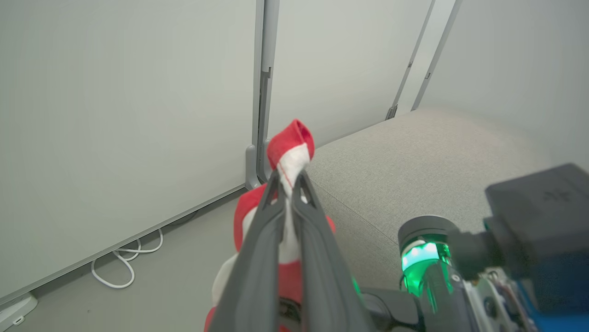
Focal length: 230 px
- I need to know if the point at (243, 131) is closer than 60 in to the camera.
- yes
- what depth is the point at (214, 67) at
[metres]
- Seen from the camera, the point at (214, 67) lies at a depth of 0.581 m.
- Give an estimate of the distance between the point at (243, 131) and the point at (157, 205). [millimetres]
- The distance separating the point at (243, 131) and the point at (157, 205) is roughly 340 mm.
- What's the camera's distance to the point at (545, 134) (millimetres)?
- Looking through the camera, the point at (545, 134) is about 1007 mm away.
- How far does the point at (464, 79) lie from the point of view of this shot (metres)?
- The estimated depth of the point at (464, 79) from the camera is 1.198 m.
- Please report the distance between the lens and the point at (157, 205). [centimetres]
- Measured from the camera, the point at (157, 205) is 65.1 cm away.
